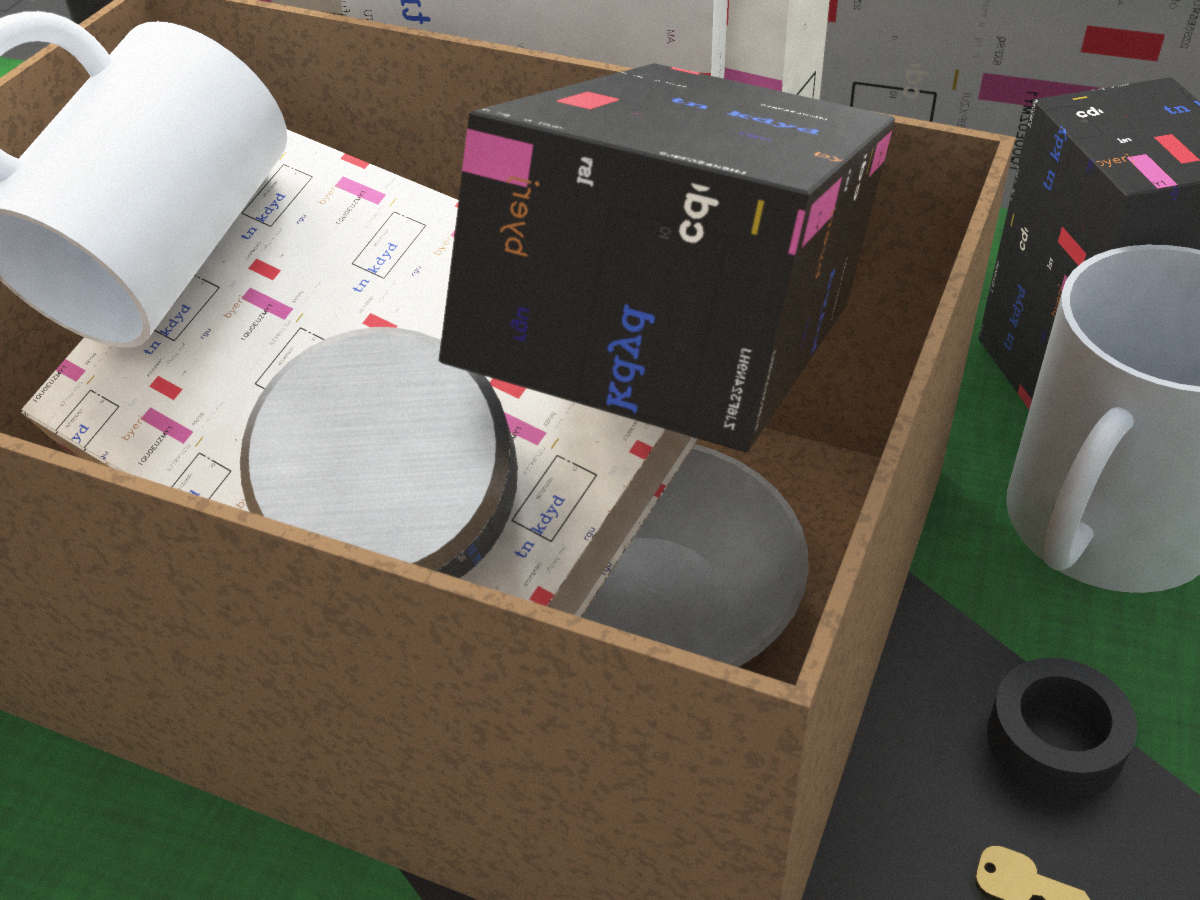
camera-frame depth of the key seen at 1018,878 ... 442 mm
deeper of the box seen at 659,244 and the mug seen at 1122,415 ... the mug
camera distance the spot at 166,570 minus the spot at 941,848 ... -79 mm
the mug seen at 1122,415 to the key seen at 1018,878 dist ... 167 mm
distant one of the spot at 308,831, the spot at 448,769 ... the spot at 308,831
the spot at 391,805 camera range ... 422 mm
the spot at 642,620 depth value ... 520 mm
